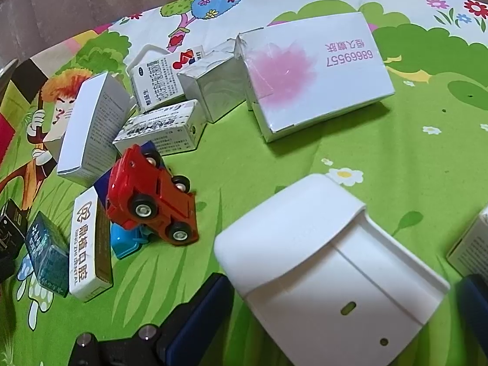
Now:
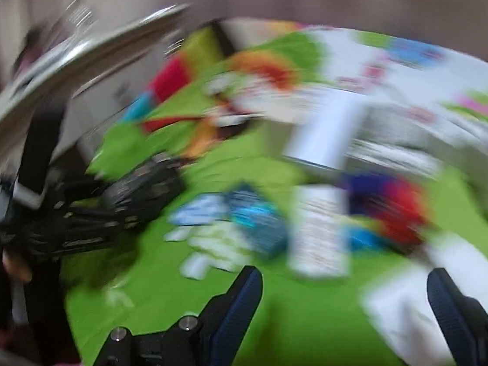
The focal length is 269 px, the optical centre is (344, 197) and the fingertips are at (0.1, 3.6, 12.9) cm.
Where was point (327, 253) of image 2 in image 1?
[86, 261]
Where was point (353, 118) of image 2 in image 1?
[104, 100]
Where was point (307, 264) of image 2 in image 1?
[74, 282]
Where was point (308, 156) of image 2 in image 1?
[65, 164]
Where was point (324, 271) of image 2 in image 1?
[84, 282]
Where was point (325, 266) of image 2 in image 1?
[85, 277]
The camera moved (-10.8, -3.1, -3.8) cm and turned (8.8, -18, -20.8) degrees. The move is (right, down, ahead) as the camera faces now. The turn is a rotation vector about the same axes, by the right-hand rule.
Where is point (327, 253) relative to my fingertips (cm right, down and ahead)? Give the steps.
Match in image 1: (86, 261)
Lens distortion: too large to triangulate
Estimated depth ~ 17.3 cm
Right of the camera = (x - centre x) * depth / focal length = (327 - 344) * 17.3 / 269 = -1.1 cm
Down from the camera = (y - centre y) * depth / focal length = (253 - 197) * 17.3 / 269 = 3.6 cm
From the fingertips = (right, down, depth) - fingertips = (-1.1, 3.6, 17.3) - (0.1, 3.6, 12.9) = (-1.2, 0.0, 4.4) cm
If I closed now, would that point be between the fingertips? no
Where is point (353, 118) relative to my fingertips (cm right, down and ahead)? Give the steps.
Match in image 1: (104, 100)
Lens distortion: too large to triangulate
Estimated depth ~ 23.0 cm
Right of the camera ~ 0.8 cm
Down from the camera ~ -7.0 cm
From the fingertips = (right, down, depth) - fingertips = (0.8, -7.0, 23.0) - (0.1, 3.6, 12.9) = (0.7, -10.6, 10.1) cm
If I closed now, would that point be between the fingertips? no
